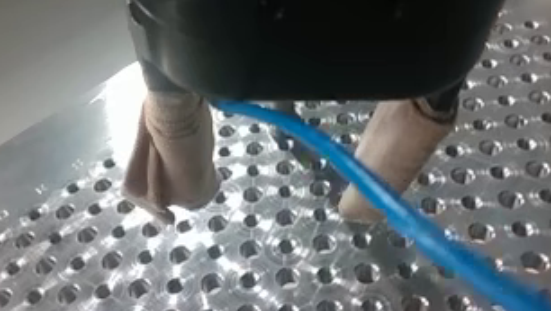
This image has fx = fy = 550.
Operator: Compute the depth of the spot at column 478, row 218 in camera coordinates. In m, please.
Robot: ~0.207 meters
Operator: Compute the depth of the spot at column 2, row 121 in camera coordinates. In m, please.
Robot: ~1.519 meters
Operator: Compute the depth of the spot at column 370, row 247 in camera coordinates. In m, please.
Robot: ~0.205 meters
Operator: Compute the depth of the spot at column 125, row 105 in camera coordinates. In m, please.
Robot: ~0.291 meters
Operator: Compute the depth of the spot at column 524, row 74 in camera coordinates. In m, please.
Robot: ~0.261 meters
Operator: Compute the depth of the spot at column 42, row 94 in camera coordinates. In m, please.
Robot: ~1.578 meters
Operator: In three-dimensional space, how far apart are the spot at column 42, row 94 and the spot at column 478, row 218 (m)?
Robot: ~1.578 meters
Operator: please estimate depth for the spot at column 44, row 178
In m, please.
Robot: ~0.258 meters
